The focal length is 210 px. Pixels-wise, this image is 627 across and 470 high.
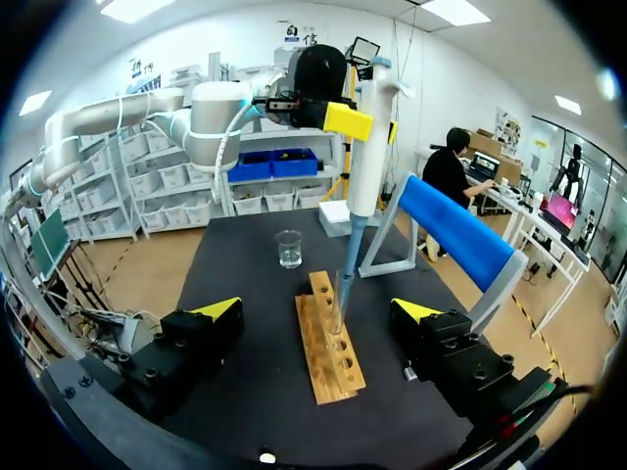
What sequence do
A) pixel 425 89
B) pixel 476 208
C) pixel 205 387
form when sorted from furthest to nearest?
1. pixel 476 208
2. pixel 425 89
3. pixel 205 387

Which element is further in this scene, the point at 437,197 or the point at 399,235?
the point at 399,235

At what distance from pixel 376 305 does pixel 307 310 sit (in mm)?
158

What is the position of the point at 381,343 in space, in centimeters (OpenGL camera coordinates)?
(12.5, -22.4, -34.9)

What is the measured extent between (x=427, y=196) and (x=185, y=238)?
229.7cm

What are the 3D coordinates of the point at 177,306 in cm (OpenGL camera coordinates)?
(-34.3, -19.1, -39.7)

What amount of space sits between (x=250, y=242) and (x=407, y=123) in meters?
2.61

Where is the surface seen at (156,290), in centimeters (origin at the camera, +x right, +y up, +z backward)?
(-136.7, -51.8, -130.2)

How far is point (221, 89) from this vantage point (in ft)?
0.83

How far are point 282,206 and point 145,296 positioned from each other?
1628mm

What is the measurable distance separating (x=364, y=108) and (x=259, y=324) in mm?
418

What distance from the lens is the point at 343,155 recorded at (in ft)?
7.21

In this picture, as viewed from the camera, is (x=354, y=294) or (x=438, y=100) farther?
(x=438, y=100)

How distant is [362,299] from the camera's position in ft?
1.47

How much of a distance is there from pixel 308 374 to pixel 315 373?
0.02 meters

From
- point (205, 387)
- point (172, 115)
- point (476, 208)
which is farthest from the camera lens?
point (476, 208)

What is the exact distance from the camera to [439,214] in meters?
0.29

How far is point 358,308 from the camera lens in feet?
1.40

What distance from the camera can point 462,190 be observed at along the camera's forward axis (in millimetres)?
1332

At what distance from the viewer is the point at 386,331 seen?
0.37 meters

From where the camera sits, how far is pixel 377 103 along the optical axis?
0.14m

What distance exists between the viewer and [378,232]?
0.46 m

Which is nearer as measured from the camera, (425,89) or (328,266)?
(328,266)
